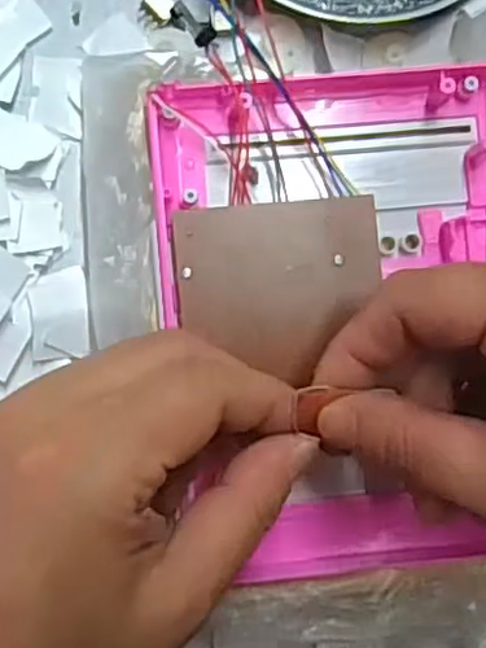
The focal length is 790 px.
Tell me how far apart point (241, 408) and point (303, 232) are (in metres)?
0.082

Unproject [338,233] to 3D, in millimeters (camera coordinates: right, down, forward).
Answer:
(32, -30, 264)

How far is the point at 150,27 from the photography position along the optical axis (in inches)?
11.59

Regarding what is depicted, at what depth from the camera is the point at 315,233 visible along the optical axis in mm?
264

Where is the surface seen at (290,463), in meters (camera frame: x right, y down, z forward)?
(0.013, 0.038, 0.215)

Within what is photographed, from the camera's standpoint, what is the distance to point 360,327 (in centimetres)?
20.9

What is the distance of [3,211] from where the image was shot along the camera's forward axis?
0.283 m

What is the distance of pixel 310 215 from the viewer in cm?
26.4

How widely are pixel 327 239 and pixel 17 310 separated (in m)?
0.113

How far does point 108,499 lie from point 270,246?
11.5cm

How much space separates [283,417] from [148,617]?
0.062 metres

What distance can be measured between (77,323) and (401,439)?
0.132m

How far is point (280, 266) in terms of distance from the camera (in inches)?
10.36

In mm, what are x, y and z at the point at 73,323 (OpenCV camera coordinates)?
(-61, 0, 283)

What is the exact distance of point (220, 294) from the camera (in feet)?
0.857

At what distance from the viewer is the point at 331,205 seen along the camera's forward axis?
0.867 feet

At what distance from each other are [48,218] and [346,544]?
157mm

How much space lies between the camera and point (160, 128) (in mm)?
261

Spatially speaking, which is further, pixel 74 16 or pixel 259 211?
pixel 74 16
